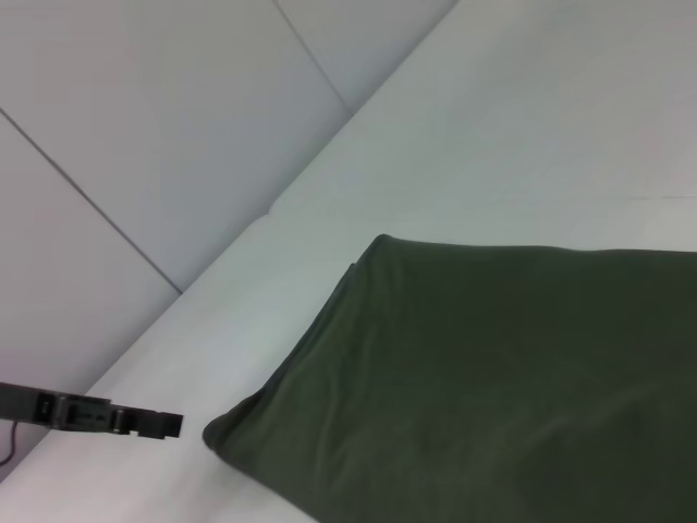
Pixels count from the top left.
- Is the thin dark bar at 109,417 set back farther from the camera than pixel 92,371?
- No
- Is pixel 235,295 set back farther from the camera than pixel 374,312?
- Yes
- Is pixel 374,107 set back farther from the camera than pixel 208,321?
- Yes
